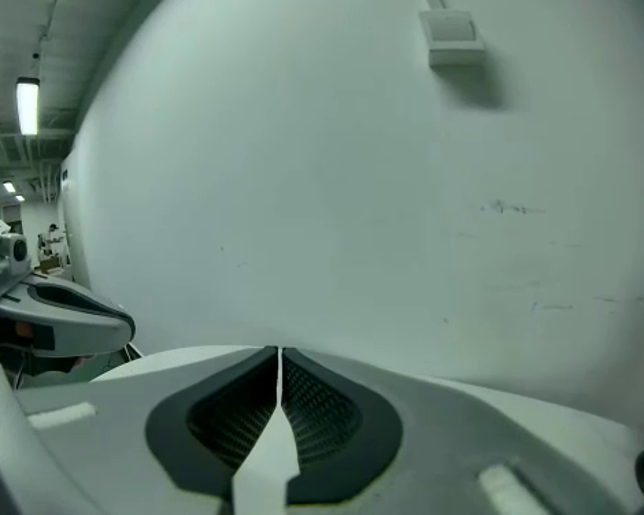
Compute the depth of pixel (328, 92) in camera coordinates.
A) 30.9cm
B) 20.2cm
A
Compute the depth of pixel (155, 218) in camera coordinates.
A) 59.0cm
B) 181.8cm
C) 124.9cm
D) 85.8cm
A
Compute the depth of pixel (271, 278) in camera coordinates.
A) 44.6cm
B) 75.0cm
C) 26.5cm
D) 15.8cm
A
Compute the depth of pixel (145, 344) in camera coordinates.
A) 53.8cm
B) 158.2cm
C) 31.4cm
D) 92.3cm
D
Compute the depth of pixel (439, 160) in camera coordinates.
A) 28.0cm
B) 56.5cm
A
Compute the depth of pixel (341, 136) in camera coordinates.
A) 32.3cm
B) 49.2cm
A
